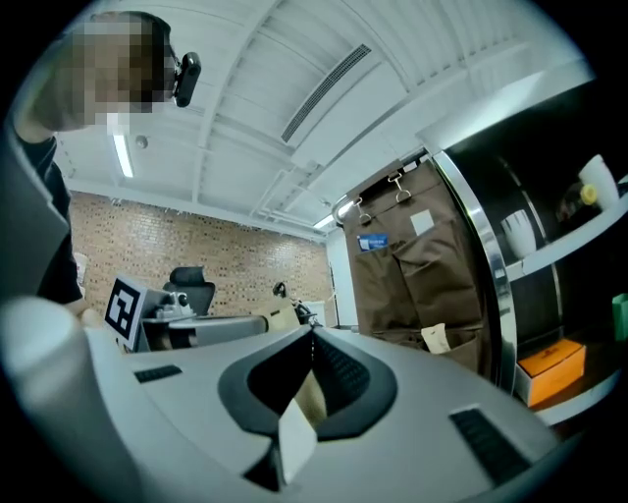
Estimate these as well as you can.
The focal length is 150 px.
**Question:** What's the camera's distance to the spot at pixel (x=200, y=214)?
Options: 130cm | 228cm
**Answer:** 228cm

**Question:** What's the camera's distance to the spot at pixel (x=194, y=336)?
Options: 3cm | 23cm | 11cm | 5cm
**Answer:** 11cm

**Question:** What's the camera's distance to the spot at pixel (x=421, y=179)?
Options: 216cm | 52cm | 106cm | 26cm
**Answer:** 26cm

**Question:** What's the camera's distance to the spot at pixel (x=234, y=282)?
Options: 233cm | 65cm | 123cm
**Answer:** 233cm

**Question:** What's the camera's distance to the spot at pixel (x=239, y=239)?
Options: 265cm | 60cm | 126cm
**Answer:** 265cm

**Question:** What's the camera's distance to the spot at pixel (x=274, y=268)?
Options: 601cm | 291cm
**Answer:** 291cm

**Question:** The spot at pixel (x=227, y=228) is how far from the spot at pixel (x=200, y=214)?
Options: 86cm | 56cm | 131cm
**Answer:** 56cm

